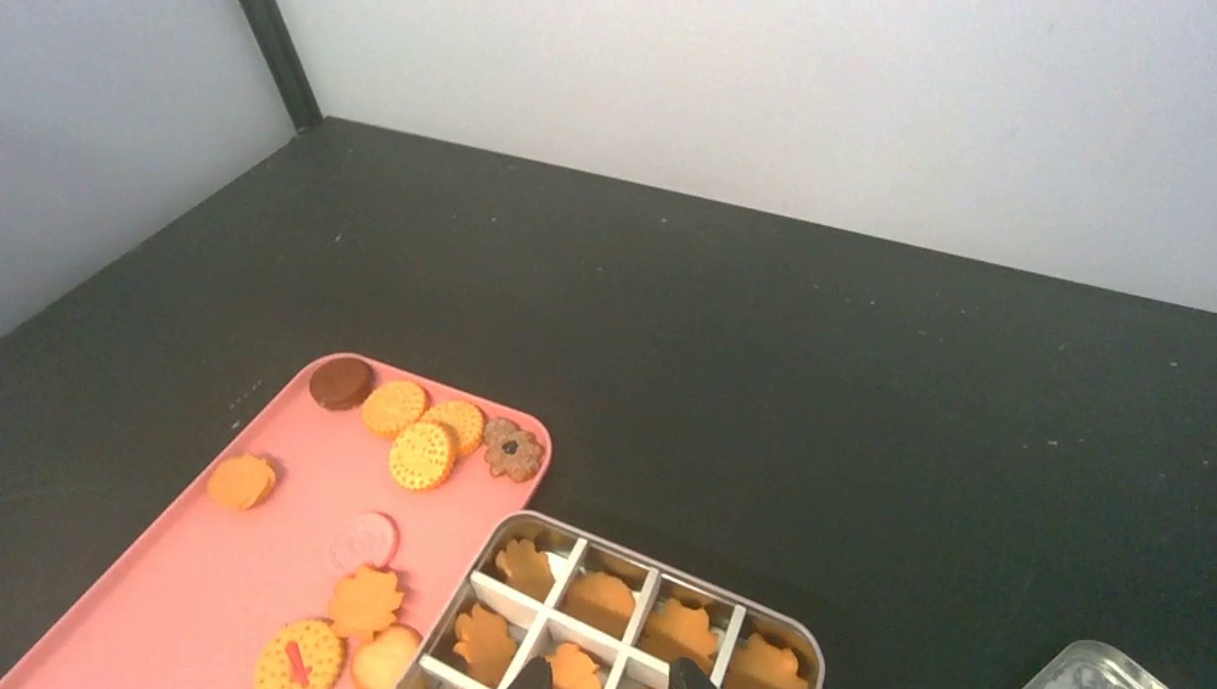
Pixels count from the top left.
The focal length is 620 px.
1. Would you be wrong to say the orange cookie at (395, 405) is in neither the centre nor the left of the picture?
Yes.
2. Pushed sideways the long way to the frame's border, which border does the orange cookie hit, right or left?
Right.
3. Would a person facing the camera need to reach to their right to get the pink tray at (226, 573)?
Yes.
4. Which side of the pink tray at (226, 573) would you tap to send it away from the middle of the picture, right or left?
Right.
